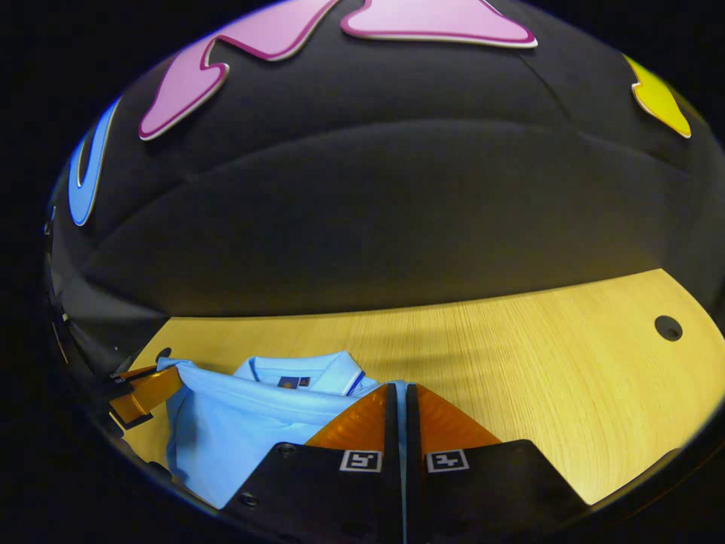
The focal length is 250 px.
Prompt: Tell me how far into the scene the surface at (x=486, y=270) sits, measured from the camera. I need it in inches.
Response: 9.1

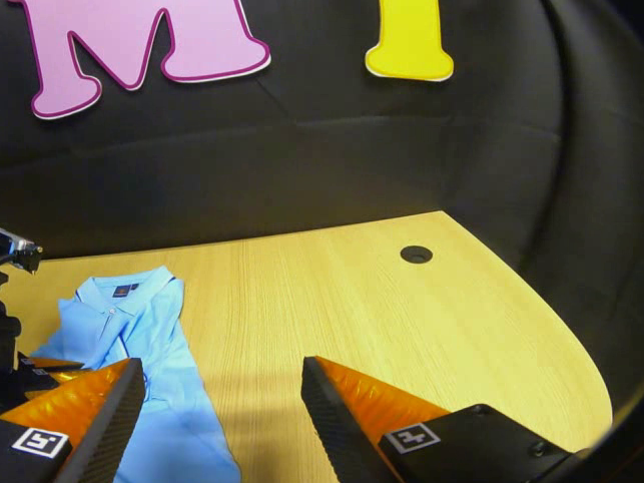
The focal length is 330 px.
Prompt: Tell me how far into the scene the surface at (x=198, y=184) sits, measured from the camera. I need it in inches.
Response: 18.6

